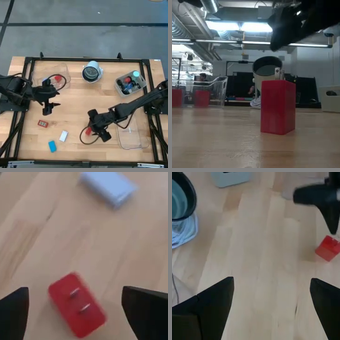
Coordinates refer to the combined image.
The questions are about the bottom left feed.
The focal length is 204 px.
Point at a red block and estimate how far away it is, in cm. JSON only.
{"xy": [77, 304], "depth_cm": 15.3}
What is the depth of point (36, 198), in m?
0.256
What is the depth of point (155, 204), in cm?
25.6
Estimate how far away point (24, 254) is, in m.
0.227
